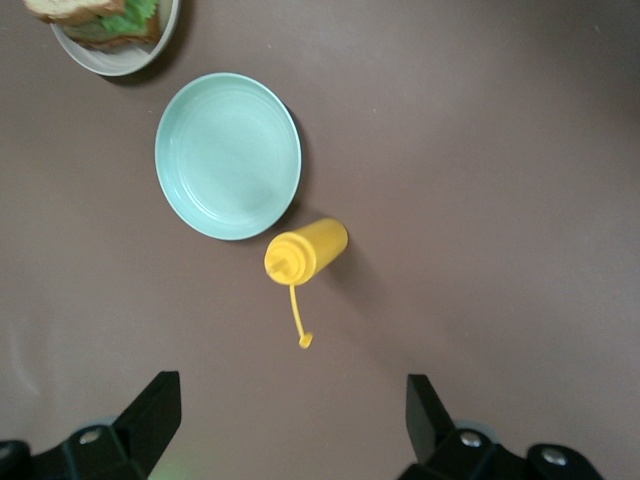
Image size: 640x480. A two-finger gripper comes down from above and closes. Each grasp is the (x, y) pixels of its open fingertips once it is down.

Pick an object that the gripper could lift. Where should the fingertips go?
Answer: [[278, 222], [316, 287]]

